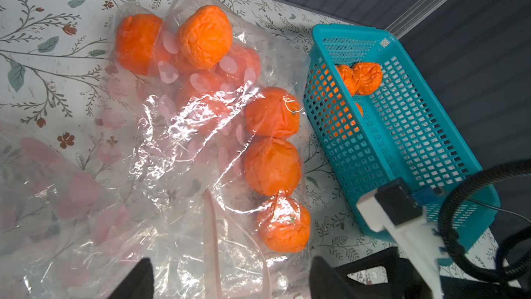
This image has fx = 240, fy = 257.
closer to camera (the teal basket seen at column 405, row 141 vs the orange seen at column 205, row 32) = the orange
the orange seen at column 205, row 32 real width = 6 centimetres
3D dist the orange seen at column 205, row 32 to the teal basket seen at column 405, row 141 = 47 centimetres
